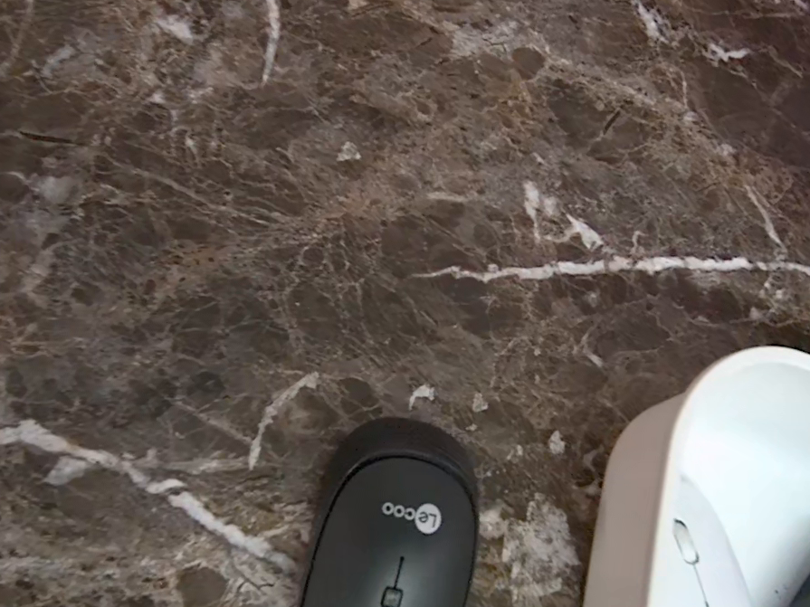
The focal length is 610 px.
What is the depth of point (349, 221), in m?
0.253
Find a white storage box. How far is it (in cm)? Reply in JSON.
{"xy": [786, 431], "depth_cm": 27.1}
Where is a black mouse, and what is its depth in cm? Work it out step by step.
Location: (395, 522)
Opposite edges: (310, 559), (469, 587)
Span in the image = sqrt((469 - 310)**2 + (587 - 559)**2) = 161 px
Physical span ~ 5.5 cm
Distance = focal length * physical span / span in the image = 610 * 5.5 / 161 = 20.8 cm
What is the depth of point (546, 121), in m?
0.288
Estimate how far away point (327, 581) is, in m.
0.199
